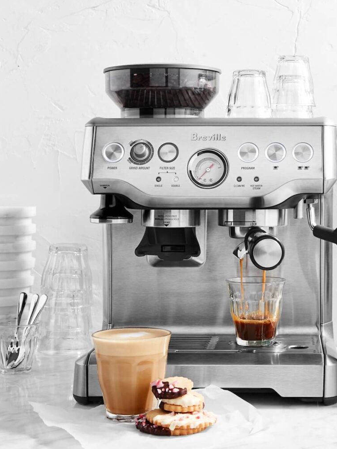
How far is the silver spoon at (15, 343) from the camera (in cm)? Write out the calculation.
Opposite edges: (21, 292), (13, 368)
True size parallel to the image plane: about 9.6 cm
Size in the image = sqrt((21 - 13)^2 + (368 - 292)^2) = 76 px
Focal length: about 1160 px
Distance from the camera = focal length * true size / size in the image = 1160 * 9.6 / 76 = 146.5 cm
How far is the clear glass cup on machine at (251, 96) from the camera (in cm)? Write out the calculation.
Opposite edges: (249, 69), (249, 118)
True size parallel to the image plane: about 5.9 cm
Size in the image = 118 - 69 = 49 px
Distance from the camera = focal length * true size / size in the image = 1160 * 5.9 / 49 = 139.7 cm
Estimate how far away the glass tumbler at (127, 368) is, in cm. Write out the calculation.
Opposite edges: (130, 327), (130, 420)
True size parallel to the image plane: about 10.1 cm
Size in the image = 420 - 327 = 93 px
Distance from the camera = focal length * true size / size in the image = 1160 * 10.1 / 93 = 126.0 cm
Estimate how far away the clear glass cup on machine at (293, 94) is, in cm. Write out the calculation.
Opposite edges: (292, 74), (292, 118)
True size parallel to the image plane: about 5.3 cm
Size in the image = 118 - 74 = 44 px
Distance from the camera = focal length * true size / size in the image = 1160 * 5.3 / 44 = 139.7 cm
